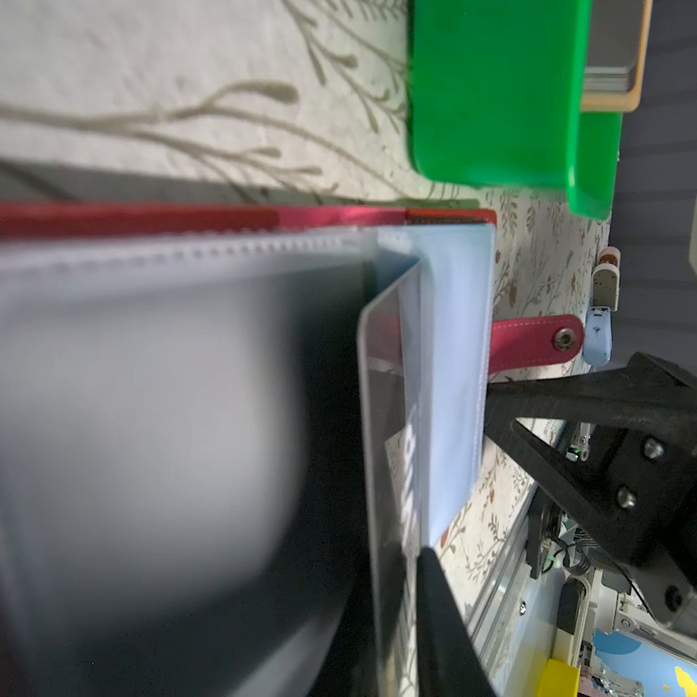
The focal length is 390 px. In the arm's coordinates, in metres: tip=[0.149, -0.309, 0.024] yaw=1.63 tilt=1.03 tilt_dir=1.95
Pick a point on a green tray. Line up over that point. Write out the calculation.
Green tray: pixel (499, 129)
Going straight down, the gripper lands at: (351, 555)
Offset right in the picture ~ 0.018 m
Offset up in the picture ~ 0.095 m
Picture right, in the arm's axes = (cos(yaw), sin(yaw)) = (cos(1.63), sin(1.63)) = (-0.059, 0.998)
Picture up, in the arm's axes = (-sin(yaw), cos(yaw)) = (-0.998, -0.059)
Move = offset right * picture right + offset up * picture up = 0.018 * (-0.059, 0.998) + 0.095 * (-0.998, -0.059) = (-0.096, 0.012) m
Goal = tip + move = (0.149, -0.309) + (-0.096, 0.012) = (0.053, -0.297) m
Distance to move = sqrt((-0.096)**2 + 0.012**2) = 0.097 m
Lined up already (within 0.02 m)? 0.097 >= 0.02, so no
